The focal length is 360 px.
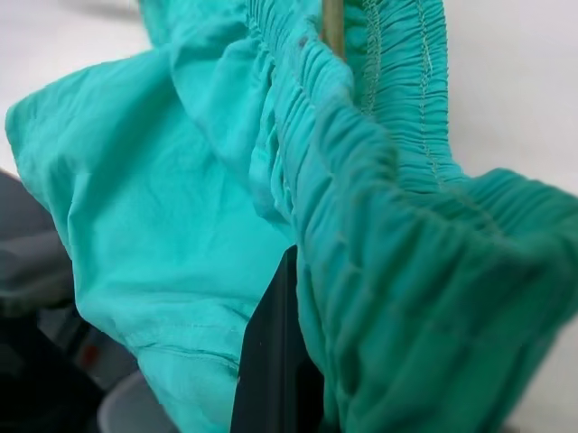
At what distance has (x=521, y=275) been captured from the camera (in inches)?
2.47

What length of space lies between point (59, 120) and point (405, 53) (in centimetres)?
15.2

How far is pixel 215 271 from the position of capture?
11.6 cm

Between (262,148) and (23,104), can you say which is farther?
(23,104)

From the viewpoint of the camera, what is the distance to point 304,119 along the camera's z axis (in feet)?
0.258

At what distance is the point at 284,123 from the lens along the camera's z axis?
85 millimetres

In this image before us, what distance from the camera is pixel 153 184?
0.502 feet

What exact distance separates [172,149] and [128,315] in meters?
0.071

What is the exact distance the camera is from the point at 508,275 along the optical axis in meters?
0.061

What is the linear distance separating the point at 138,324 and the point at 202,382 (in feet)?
0.103

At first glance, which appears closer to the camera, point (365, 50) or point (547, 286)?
point (547, 286)

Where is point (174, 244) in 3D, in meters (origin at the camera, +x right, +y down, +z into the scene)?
(-0.042, 0.011, 0.133)

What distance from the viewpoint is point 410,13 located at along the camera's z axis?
0.136m

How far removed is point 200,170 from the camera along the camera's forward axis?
5.82 inches

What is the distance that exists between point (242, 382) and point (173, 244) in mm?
80

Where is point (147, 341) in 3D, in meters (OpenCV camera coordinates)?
(-0.044, 0.040, 0.112)

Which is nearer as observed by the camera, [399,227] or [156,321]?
[399,227]
